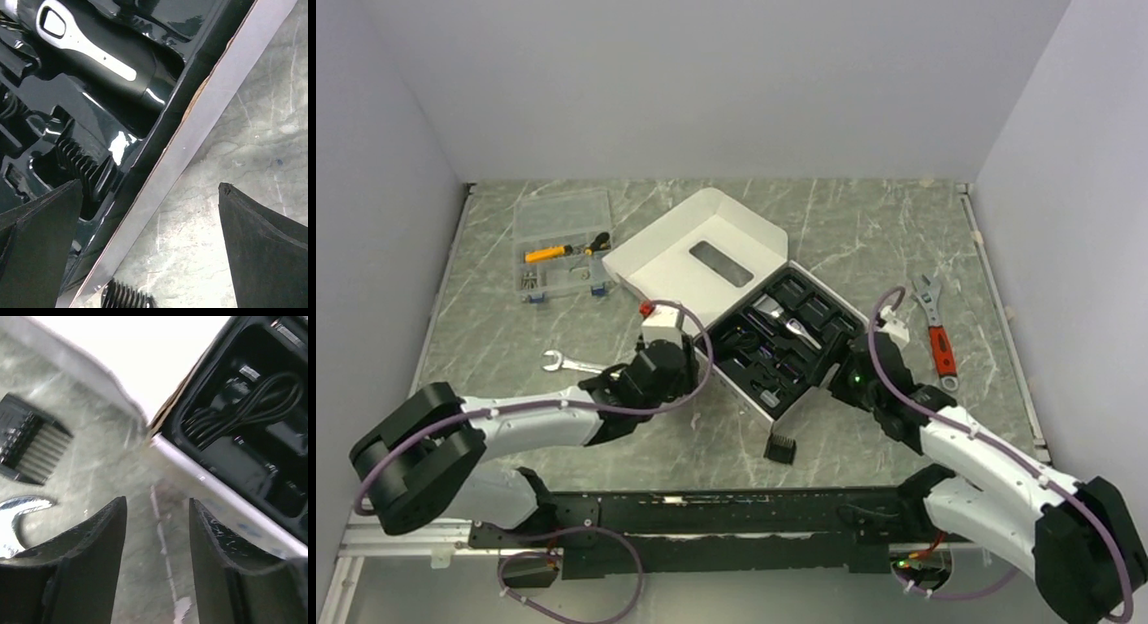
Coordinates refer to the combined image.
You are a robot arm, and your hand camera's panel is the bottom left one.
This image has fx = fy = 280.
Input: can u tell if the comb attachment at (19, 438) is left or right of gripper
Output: Easy: left.
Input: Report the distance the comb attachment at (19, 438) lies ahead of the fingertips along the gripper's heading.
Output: 1.9 inches.
